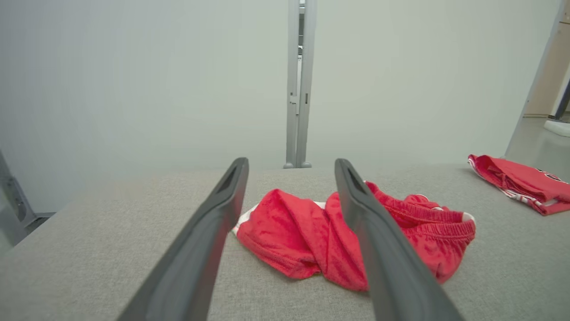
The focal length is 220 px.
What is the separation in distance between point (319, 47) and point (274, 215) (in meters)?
0.609

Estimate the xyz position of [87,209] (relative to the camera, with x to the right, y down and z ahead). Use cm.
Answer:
(-35.0, 10.0, 37.3)

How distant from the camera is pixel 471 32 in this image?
0.733 metres

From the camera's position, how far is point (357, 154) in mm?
870

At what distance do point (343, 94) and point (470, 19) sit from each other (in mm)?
502

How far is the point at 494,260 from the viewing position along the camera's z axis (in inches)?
10.78

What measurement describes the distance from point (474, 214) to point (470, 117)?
71.5 cm

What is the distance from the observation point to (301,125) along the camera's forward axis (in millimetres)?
795

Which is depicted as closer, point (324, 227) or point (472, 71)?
point (324, 227)

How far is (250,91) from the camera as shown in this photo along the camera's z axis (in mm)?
727

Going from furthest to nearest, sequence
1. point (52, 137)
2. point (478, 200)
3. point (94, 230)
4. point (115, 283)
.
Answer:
point (52, 137), point (478, 200), point (94, 230), point (115, 283)

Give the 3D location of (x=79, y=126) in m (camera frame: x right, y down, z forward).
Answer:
(-0.685, -0.089, 0.699)

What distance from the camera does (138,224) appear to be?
0.329 meters

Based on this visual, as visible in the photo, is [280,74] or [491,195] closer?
[491,195]

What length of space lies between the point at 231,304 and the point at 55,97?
86.5 centimetres

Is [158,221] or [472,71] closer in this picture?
[158,221]

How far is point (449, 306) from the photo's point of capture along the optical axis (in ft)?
0.160

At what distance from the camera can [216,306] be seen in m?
0.222

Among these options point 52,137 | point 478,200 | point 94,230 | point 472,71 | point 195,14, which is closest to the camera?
point 94,230

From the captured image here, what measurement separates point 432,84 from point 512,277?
725 mm

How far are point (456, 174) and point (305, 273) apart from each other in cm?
47.1

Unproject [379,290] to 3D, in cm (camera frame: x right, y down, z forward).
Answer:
(2.7, 3.9, 6.1)

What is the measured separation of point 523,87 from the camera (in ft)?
2.750
